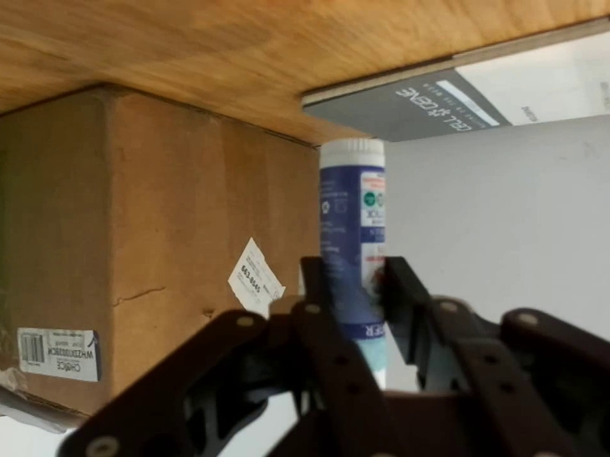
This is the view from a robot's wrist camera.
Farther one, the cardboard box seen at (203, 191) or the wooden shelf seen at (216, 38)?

the cardboard box

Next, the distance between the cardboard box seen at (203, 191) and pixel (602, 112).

8.9 inches

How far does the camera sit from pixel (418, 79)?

8.4 inches

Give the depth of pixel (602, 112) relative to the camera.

10.7 inches

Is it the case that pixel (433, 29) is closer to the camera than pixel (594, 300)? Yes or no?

yes

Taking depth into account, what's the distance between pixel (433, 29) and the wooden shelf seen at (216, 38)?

3.1 inches

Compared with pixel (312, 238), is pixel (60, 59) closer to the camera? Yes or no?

yes

